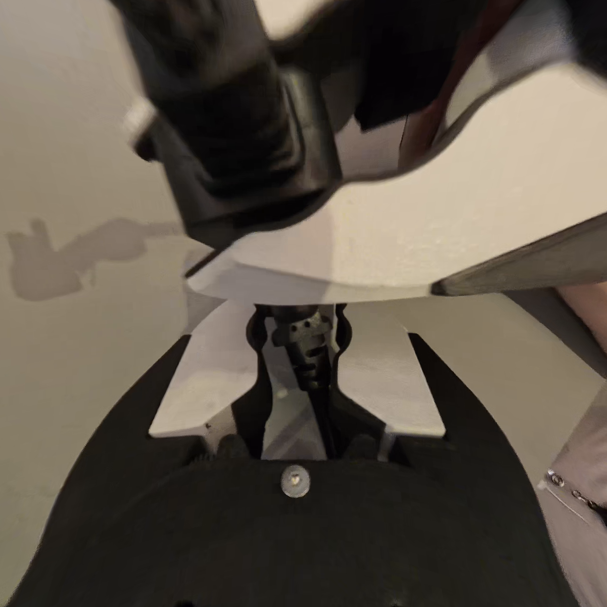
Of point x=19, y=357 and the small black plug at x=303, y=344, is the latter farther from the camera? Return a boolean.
false
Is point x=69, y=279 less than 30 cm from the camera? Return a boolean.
true
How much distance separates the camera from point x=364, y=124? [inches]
3.1 in
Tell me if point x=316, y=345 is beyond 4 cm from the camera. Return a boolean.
true
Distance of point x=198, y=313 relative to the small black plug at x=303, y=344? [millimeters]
108 mm
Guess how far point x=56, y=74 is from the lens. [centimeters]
14.1 cm
